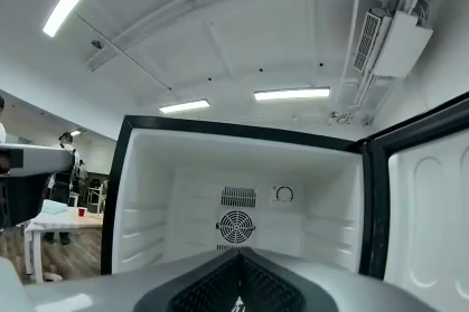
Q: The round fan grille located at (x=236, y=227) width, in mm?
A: About 86 millimetres
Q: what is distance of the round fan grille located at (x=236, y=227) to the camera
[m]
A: About 0.412 metres
